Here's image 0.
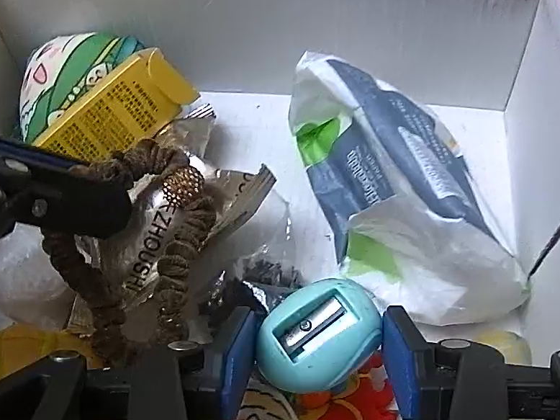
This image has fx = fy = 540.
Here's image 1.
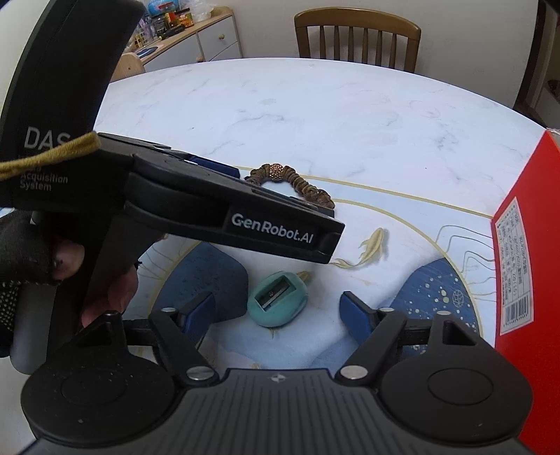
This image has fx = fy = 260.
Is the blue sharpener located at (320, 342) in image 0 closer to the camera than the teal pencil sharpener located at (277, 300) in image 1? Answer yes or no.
Yes

